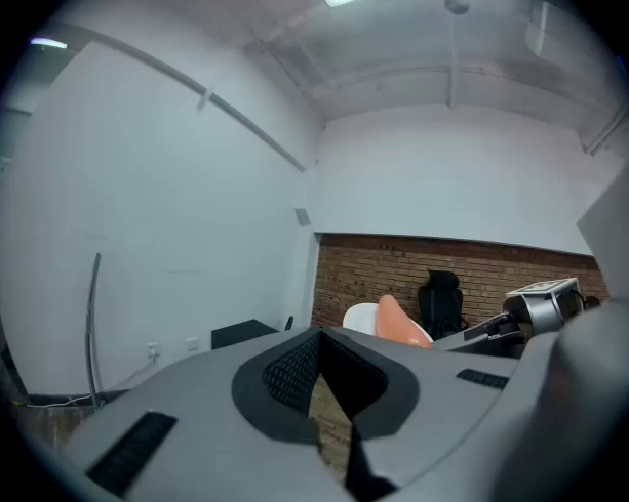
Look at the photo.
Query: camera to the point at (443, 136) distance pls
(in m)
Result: 1.06
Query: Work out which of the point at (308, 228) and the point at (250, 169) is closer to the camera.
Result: point at (250, 169)
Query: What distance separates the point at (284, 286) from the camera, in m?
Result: 1.57
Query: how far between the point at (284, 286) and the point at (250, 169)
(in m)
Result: 1.13
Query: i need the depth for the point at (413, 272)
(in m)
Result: 1.28
